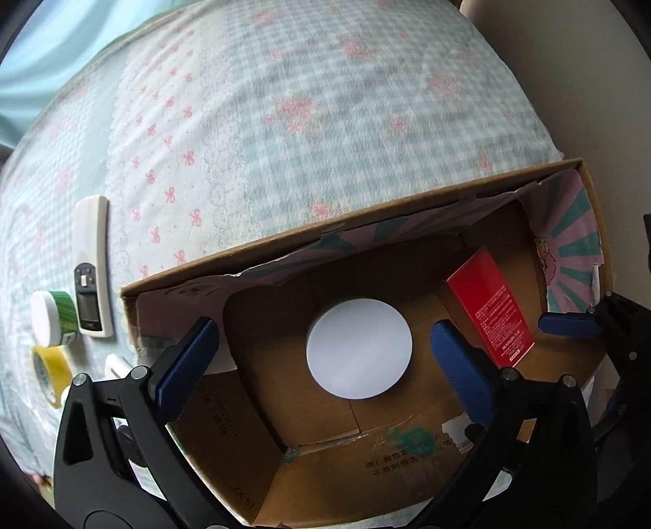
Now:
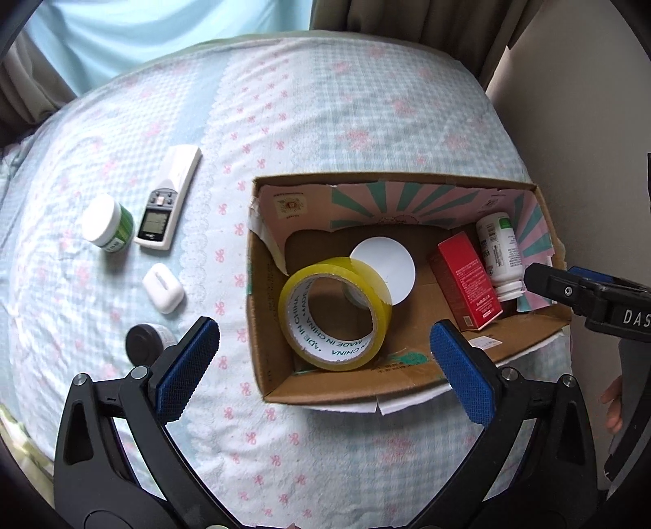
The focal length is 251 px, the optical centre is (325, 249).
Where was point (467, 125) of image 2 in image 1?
[452, 59]
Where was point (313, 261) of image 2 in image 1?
[267, 330]
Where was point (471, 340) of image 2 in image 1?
hidden
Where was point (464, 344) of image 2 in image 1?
on the gripper
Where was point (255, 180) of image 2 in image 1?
[125, 293]
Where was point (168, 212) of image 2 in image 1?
[94, 293]
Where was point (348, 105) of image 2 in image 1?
[275, 65]
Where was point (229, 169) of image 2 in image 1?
[138, 213]
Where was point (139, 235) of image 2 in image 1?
[82, 325]
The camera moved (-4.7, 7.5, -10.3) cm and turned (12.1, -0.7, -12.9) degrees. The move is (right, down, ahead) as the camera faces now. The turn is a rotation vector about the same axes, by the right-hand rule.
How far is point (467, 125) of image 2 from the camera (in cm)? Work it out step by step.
Same point in image 1: (452, 59)
Lens distortion: too large to triangulate
Depth ≈ 36.6 cm
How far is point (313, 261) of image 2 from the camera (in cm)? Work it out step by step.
Same point in image 1: (267, 330)
Lens distortion: small
Corrected for the turn = (267, 330) rotated by (-12.1, 0.7, 12.9) degrees = (241, 376)
Disparity in y = 376 - 261 = 115 px
Pixels from centre = 376 - 249 = 127 px
Depth = (focal length · move down - pixels from centre · move ahead) / disparity = (251 · 7.5 - 127 · (-10.3)) / 115 = (1882.5 - (-1308.1)) / 115 = 3190.6 / 115 = 27.7 cm
